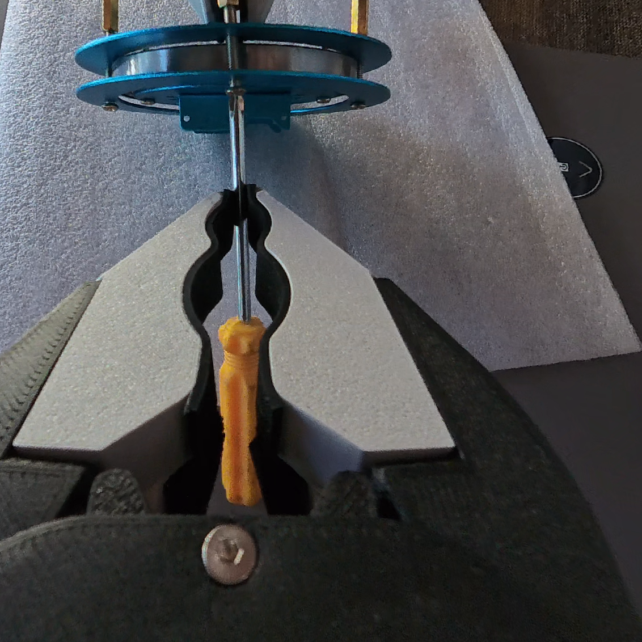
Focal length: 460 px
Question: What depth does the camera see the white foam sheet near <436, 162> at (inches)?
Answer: about 8.9 inches

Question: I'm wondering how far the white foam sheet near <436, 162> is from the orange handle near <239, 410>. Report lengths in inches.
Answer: about 6.1 inches

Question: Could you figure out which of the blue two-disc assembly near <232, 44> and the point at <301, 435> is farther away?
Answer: the blue two-disc assembly near <232, 44>

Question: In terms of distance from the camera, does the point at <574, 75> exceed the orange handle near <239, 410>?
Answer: yes

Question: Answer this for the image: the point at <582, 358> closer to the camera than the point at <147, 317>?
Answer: no

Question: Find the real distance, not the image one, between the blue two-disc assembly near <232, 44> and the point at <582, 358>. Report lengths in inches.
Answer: about 7.2 inches

